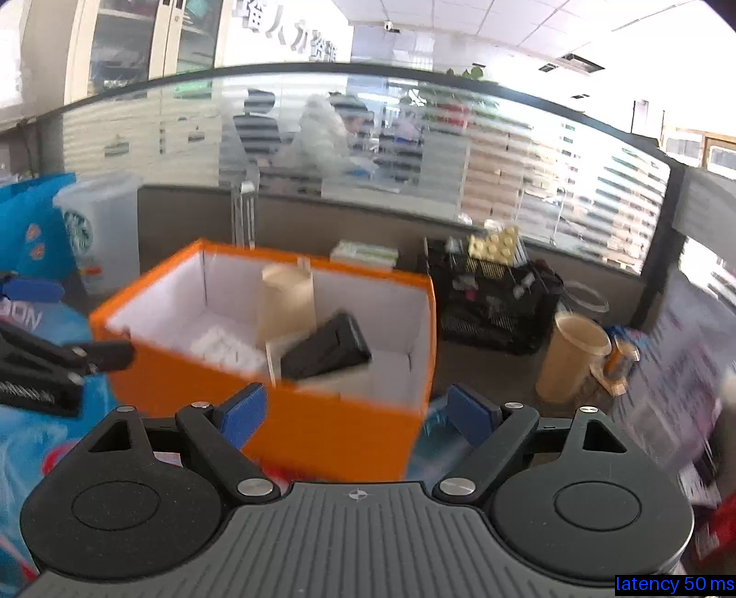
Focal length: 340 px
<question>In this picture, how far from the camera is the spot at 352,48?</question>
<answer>~389.8 centimeters</answer>
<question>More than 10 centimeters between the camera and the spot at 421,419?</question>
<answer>yes</answer>
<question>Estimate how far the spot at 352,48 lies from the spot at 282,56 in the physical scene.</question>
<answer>~223.0 centimeters</answer>
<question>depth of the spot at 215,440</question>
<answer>~7.2 centimeters</answer>
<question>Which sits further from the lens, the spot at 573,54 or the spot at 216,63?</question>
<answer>the spot at 573,54</answer>
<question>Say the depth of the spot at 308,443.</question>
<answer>~22.6 centimeters</answer>
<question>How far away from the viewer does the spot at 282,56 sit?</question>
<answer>~235.3 centimeters</answer>
